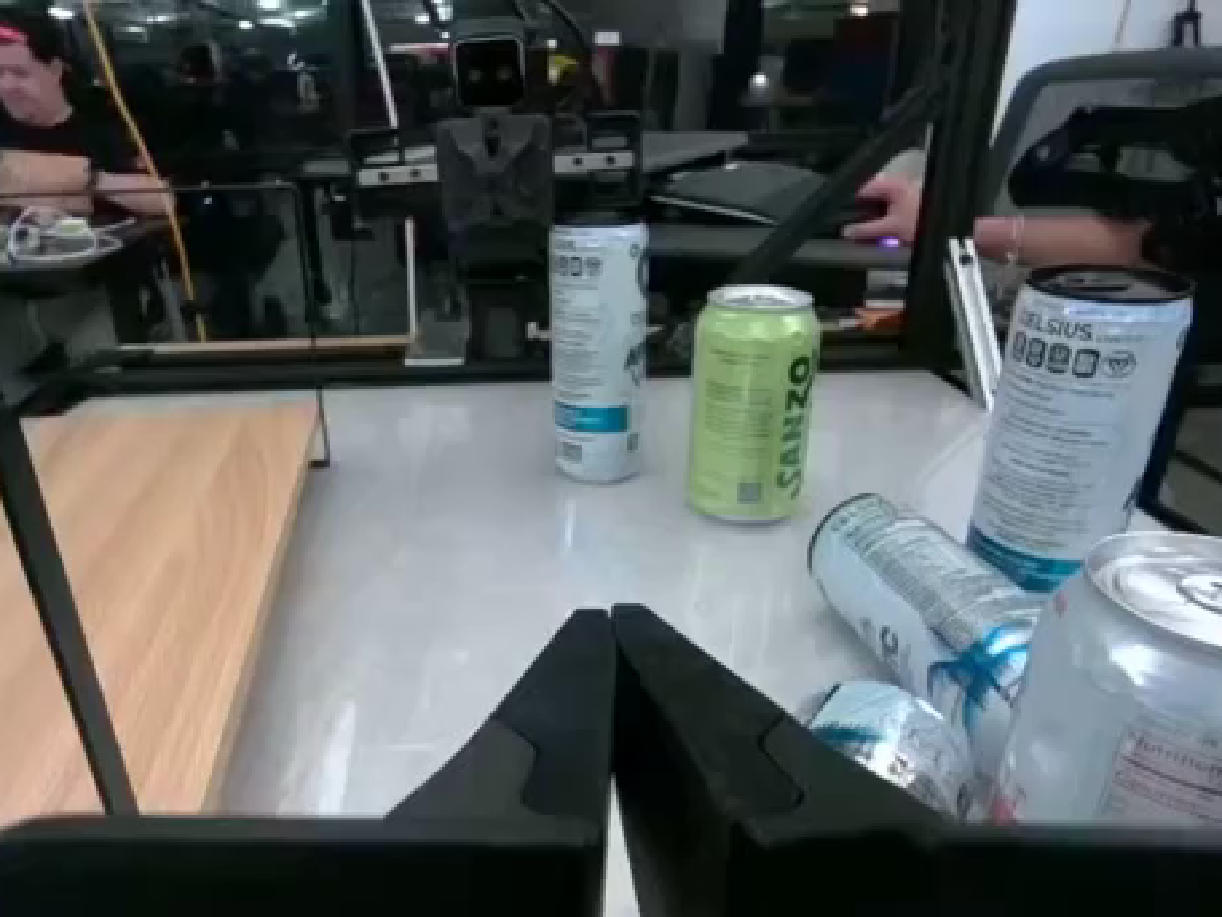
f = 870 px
> How broad is the green can near (759, 331)? (Unit: meters) No need to be exact.
About 0.06 metres.
> How wide is the silver can near (598, 256), so I know how far to open the claw? (Unit: meters) No need to be exact.
About 0.05 metres.
> How long is the green can near (759, 331) in actual size? (Unit: meters) No need to be exact.
About 0.13 metres.
> Tell me the distance from the viewpoint to the silver can near (598, 256). (Unit: meters) No need to be exact.
About 0.48 metres.
> Tell me the distance between the green can near (759, 331) and the silver can near (598, 256). (Unit: meters) No need to be exact.
About 0.10 metres.
> The silver can near (598, 256) length? (Unit: meters) No need to be exact.
About 0.16 metres.
